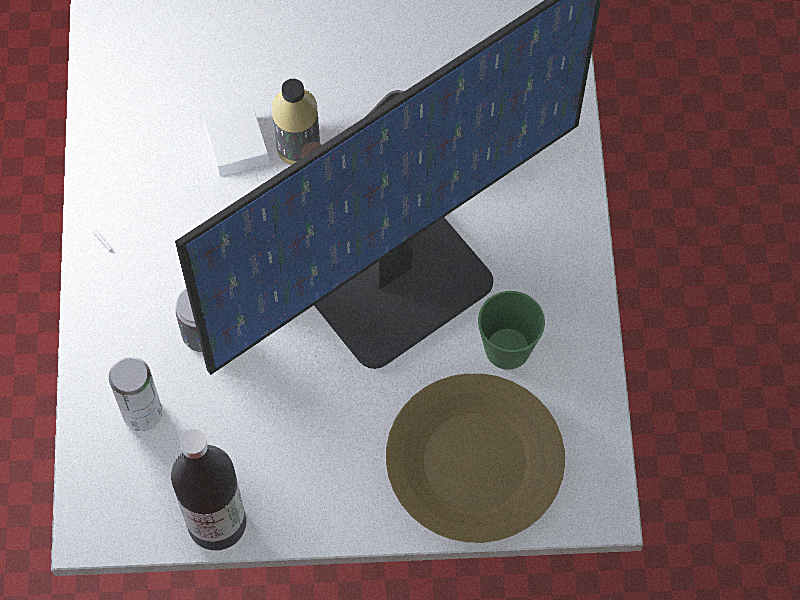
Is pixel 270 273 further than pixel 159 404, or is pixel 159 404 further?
pixel 159 404

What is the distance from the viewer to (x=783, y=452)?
3.346m

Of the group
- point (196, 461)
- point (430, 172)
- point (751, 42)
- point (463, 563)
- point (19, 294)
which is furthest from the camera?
point (751, 42)

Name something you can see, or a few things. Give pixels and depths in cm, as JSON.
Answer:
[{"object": "bottle", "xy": [294, 120], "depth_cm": 245.6}, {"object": "cup", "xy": [510, 328], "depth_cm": 245.5}]

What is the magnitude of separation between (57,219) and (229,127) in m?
1.079

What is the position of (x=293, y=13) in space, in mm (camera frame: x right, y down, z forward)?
(-155, -417, 2667)

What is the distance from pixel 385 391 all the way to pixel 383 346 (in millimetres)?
61

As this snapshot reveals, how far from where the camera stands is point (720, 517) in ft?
10.811

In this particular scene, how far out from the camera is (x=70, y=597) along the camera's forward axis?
3233 mm

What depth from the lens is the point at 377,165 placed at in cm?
213.0

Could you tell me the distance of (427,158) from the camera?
2.207 metres

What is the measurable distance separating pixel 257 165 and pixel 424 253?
0.271 meters

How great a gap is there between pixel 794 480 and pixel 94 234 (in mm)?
1455

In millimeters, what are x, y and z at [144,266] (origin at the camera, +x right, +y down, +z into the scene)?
(-348, -46, 2498)

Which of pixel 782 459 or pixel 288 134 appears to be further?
pixel 782 459

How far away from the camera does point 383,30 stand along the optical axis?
8.710ft

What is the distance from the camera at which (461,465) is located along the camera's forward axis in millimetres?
2376

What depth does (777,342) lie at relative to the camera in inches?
135.30
